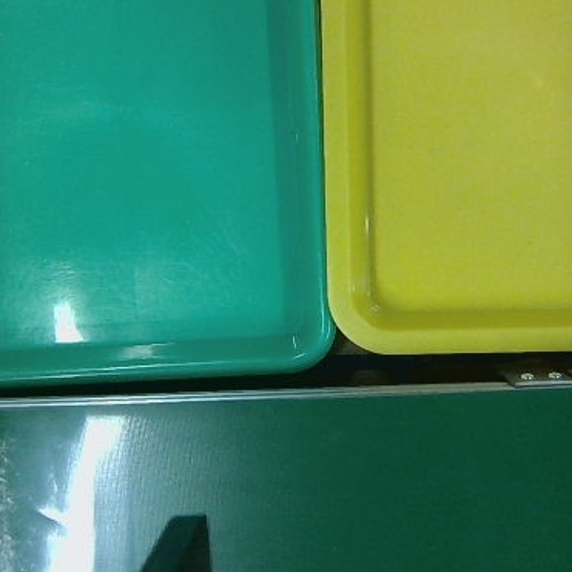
* **gripper lateral delta to the green tray at (x=111, y=60):** 0.175 m to the left
* **fingers-to-yellow tray at (x=549, y=93) vertical offset, gripper frame:** 0.135 m up
* **the yellow tray at (x=549, y=93) sideways correction:** 0.099 m to the right
* **the green tray at (x=111, y=60) forward distance from tips along the gripper's pointing direction:** 0.309 m
* **forward TCP travel left to the yellow tray at (x=549, y=93):** 0.304 m
